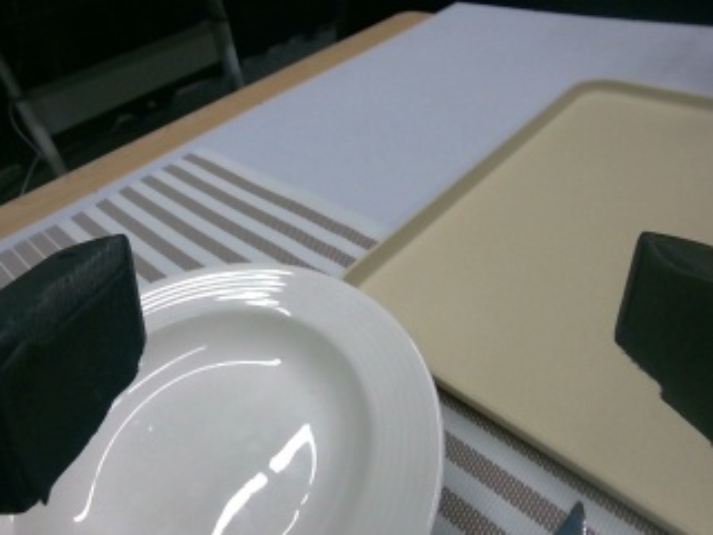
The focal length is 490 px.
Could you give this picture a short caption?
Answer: Table setting seen from a gripper
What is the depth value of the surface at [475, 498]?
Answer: Roughly 20.9 centimeters
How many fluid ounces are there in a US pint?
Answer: There are 16 US fluid ounces in a US pint.
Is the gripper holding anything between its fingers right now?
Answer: No, it doesn't seem to be holding anything
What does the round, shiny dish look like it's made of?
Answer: Glazed ceramic or porcelain
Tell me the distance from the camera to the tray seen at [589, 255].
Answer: Roughly 31.0 centimeters
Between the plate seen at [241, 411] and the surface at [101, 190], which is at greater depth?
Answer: The surface at [101, 190]
